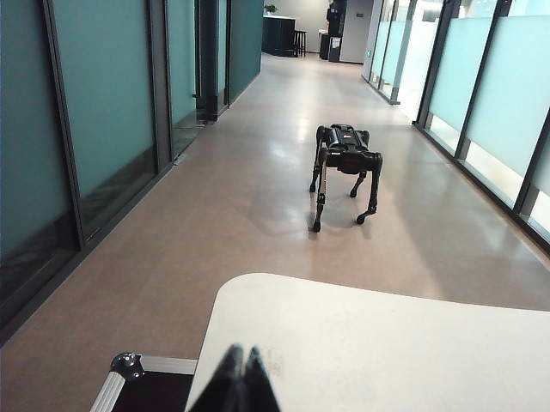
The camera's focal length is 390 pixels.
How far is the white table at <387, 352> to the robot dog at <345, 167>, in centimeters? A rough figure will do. 176 cm
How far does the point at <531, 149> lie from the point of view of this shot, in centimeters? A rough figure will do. 253 cm
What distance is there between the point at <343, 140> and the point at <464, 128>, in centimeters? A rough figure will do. 186 cm
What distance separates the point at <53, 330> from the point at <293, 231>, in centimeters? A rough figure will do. 122 cm
